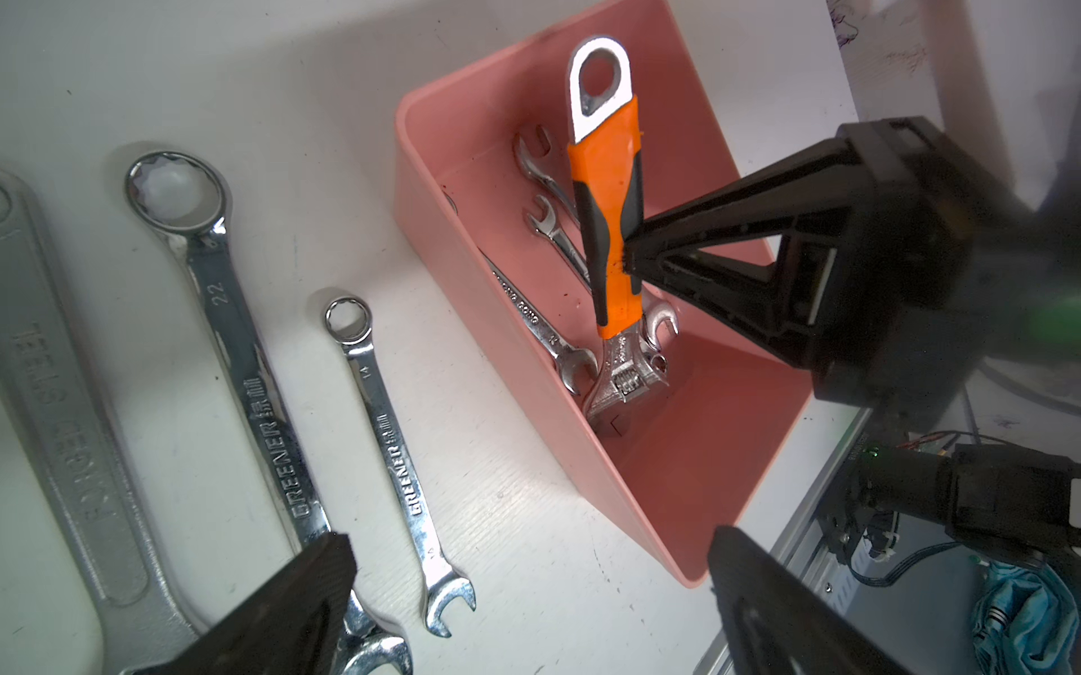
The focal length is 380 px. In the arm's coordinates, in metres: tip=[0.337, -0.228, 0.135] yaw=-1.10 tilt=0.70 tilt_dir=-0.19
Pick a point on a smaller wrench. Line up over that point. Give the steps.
Smaller wrench: at (572, 357)
Going straight down, the gripper lands at: (429, 447)
Gap right in the picture ≈ 0.088 m
Gap up in the picture ≈ 0.046 m
Picture right, in the arm's axes = (cos(yaw), sin(yaw)) = (cos(-1.10), sin(-1.10)) = (0.454, -0.891)
Picture up, in the arm's axes = (-sin(yaw), cos(yaw)) = (0.891, 0.454)
Move = gap right × picture right + gap up × picture up = 0.088 × (0.454, -0.891) + 0.046 × (0.891, 0.454) = (0.081, -0.058) m
New position = tip + move = (0.337, -0.228) + (0.081, -0.058) = (0.418, -0.286) m
Length of the move = √(0.081² + (-0.058)²) = 0.100 m
Lined up before moving (within 0.02 m)? 0.100 ≥ 0.02, so no
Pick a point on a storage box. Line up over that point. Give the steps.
Storage box: at (670, 479)
Going straight down, the gripper lands at: (429, 447)
Gap right in the picture ≈ 0.133 m
Gap up in the picture ≈ -0.023 m
Picture right, in the arm's axes = (cos(yaw), sin(yaw)) = (cos(-1.10), sin(-1.10)) = (0.454, -0.891)
Picture up, in the arm's axes = (-sin(yaw), cos(yaw)) = (0.891, 0.454)
Move = gap right × picture right + gap up × picture up = 0.133 × (0.454, -0.891) + (-0.023) × (0.891, 0.454) = (0.040, -0.129) m
New position = tip + move = (0.337, -0.228) + (0.040, -0.129) = (0.377, -0.357) m
Length of the move = √(0.040² + (-0.129)²) = 0.135 m
Lined up before moving (within 0.02 m)? 0.135 ≥ 0.02, so no
